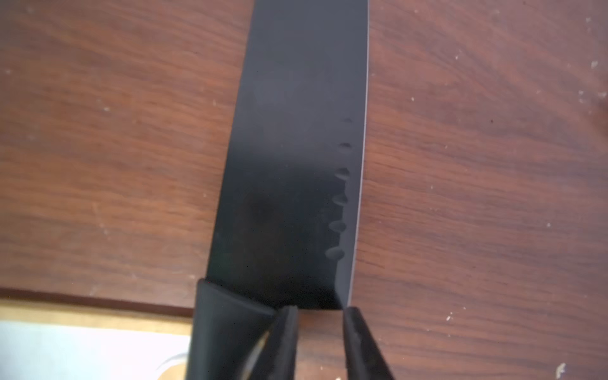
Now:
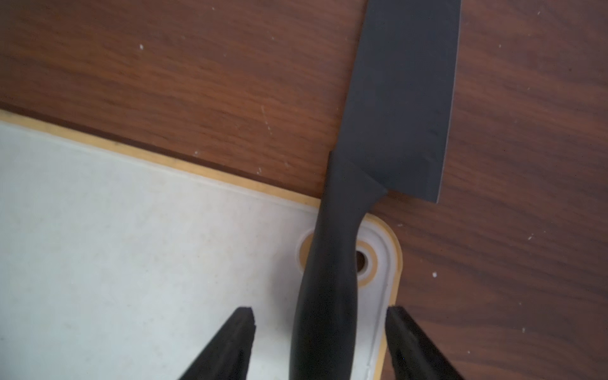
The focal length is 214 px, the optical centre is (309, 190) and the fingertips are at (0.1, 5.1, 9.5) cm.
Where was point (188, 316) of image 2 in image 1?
out of view
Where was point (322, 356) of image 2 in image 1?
out of view
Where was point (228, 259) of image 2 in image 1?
out of view
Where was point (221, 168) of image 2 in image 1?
[33, 296]
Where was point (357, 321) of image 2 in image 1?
out of view
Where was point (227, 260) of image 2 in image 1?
out of view
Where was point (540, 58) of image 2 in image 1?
[459, 110]
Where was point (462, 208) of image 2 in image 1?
[371, 297]
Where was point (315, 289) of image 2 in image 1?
out of view
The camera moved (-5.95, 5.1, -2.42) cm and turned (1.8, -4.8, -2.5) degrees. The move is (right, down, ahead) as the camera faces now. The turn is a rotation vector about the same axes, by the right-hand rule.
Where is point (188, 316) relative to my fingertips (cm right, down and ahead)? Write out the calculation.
Match in image 1: out of view, so can't triangulate
Estimated depth ≈ 11.1 cm
Right of the camera ≈ -6.3 cm
Down from the camera ≈ 6.1 cm
From the fingertips = (right, down, depth) - fingertips = (-6.3, 6.1, 11.1) - (0.1, 5.1, 9.5) = (-6.4, 1.0, 1.6) cm
Between the fingers? no
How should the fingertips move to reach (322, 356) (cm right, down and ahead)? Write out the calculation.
Match in image 1: out of view, so can't triangulate
Estimated depth ≈ 10.2 cm
Right of the camera ≈ 0.6 cm
Down from the camera ≈ 7.4 cm
From the fingertips = (right, down, depth) - fingertips = (0.6, 7.4, 10.2) - (0.1, 5.1, 9.5) = (0.5, 2.3, 0.7) cm
Between the fingers? no
